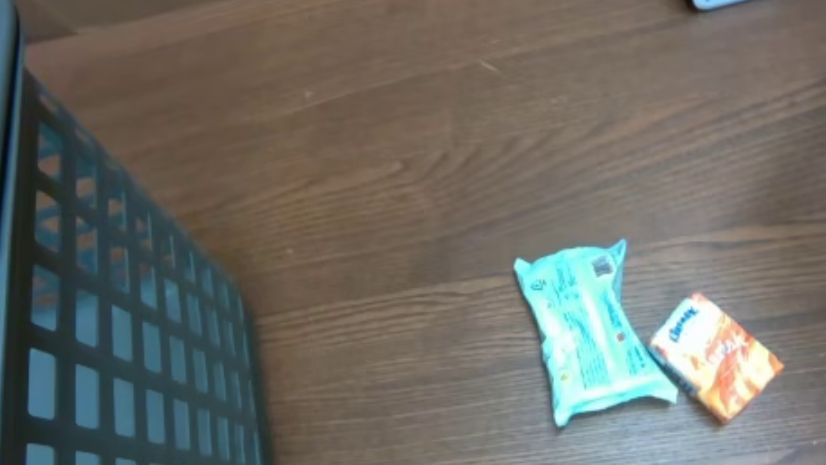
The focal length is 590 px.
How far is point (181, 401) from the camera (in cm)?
30.6
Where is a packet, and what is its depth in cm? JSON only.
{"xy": [603, 370], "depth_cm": 39.2}
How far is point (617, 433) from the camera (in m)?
0.40
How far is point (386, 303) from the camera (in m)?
0.46
